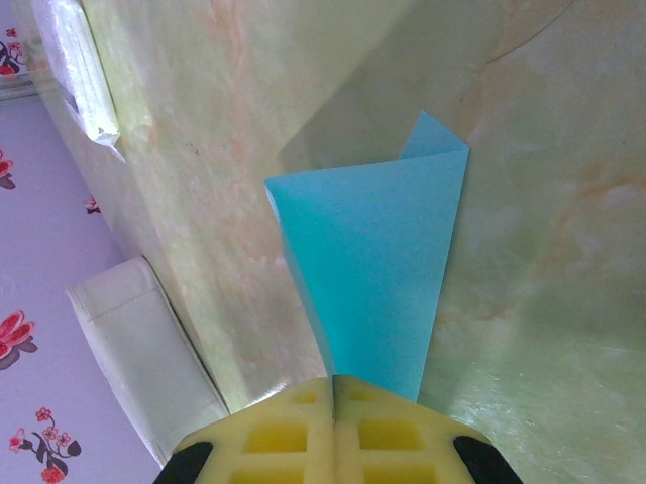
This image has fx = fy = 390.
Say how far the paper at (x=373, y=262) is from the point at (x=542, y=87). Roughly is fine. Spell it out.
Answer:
Seven centimetres
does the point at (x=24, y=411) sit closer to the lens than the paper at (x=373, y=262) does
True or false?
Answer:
False
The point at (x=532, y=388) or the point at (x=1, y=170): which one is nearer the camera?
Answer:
The point at (x=532, y=388)
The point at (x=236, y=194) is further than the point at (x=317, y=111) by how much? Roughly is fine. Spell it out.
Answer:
Seven centimetres
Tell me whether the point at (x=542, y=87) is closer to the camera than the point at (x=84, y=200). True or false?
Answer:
True
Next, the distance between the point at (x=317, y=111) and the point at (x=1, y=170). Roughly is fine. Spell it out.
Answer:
Seventy-five centimetres
